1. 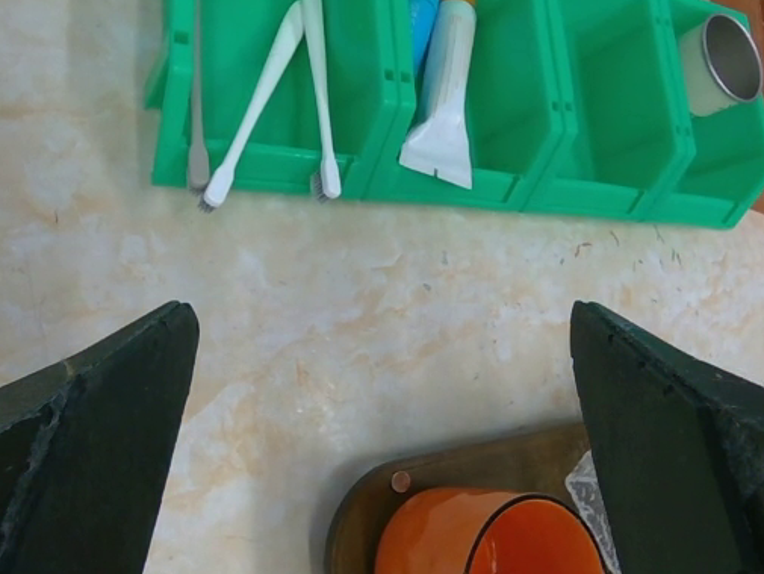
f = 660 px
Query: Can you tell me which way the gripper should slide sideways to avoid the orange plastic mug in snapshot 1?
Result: left
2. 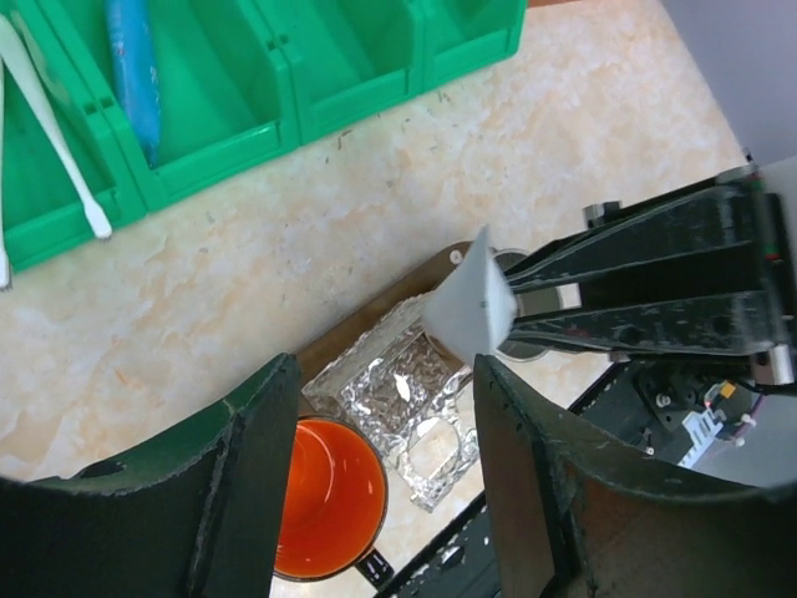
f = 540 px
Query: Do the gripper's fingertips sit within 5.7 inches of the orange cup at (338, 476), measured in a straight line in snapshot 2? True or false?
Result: False
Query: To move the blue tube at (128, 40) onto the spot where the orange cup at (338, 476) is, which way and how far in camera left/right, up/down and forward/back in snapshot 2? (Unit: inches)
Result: 5.7 to the right; 11.4 down; 0.8 back
